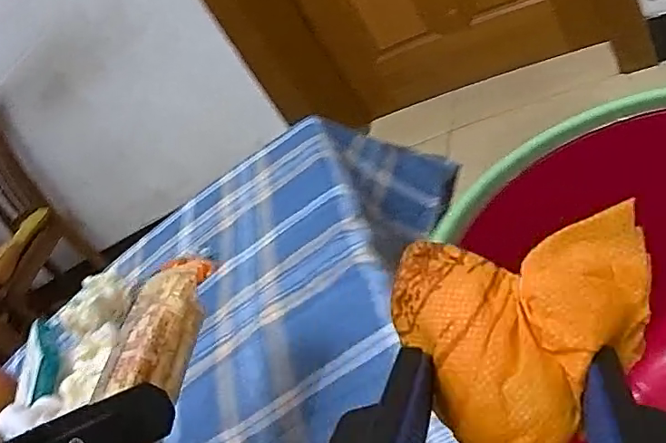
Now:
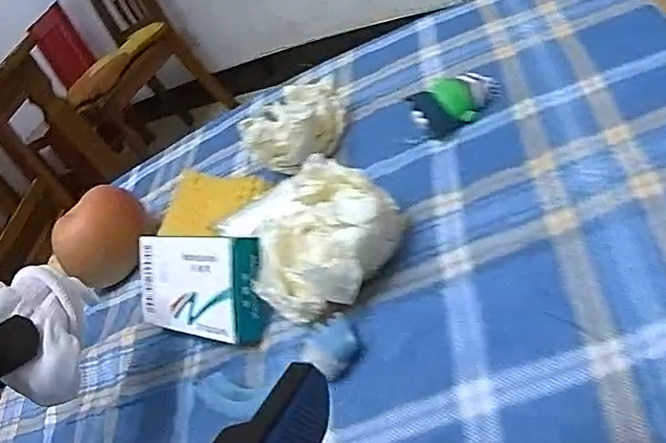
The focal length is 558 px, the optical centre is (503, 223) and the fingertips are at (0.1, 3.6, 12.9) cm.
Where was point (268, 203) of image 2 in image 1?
[73, 367]
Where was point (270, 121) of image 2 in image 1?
[76, 306]
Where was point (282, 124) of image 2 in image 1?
[82, 307]
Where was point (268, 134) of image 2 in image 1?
[74, 317]
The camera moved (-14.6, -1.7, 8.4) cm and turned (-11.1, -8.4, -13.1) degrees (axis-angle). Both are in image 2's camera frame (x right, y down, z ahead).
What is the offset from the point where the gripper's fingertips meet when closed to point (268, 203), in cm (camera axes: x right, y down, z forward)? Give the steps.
Same point in image 1: (73, 367)
Lens distortion: too large to triangulate
Depth ~ 26.5 cm
Right of the camera ~ -11.9 cm
Down from the camera ~ -1.0 cm
Offset = (right, down, depth) - fingertips = (-11.9, -1.0, 26.5) - (0.1, 3.6, 12.9) = (-12.0, -4.6, 13.6) cm
Between the fingers? no
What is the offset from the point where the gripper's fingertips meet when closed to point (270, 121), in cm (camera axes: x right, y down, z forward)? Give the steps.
Same point in image 1: (76, 306)
Lens distortion: too large to triangulate
Depth ~ 31.6 cm
Right of the camera ~ -14.2 cm
Down from the camera ~ -6.2 cm
Offset = (right, down, depth) - fingertips = (-14.2, -6.2, 31.6) - (0.1, 3.6, 12.9) = (-14.3, -9.8, 18.7) cm
Between the fingers? no
